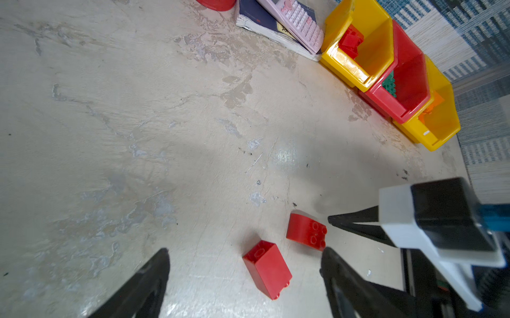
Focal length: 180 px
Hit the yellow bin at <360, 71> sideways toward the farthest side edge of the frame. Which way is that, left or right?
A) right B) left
B
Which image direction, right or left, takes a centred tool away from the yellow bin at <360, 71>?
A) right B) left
B
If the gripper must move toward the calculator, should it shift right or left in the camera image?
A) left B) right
B
